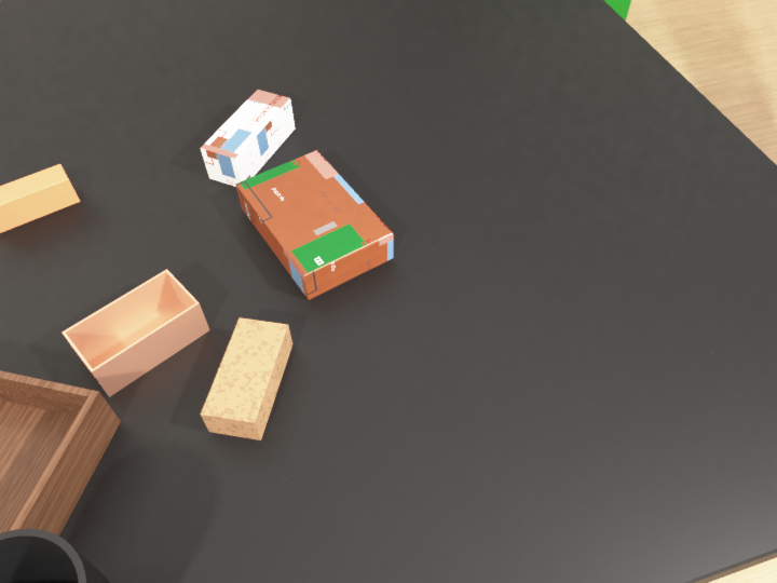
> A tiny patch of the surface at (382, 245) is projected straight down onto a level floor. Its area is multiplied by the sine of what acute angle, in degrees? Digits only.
1
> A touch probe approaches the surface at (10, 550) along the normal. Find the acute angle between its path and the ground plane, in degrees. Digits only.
1
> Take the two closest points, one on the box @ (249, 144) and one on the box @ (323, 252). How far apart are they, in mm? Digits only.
28
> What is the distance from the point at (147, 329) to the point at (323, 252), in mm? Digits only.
175
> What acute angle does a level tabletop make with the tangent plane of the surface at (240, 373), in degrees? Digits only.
0
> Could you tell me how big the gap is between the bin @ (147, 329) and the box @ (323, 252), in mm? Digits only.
92
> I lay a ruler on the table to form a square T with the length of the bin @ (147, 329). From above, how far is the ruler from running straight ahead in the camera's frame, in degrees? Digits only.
43
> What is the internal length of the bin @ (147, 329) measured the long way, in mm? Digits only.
97
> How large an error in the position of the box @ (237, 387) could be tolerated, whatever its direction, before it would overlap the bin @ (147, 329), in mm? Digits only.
35
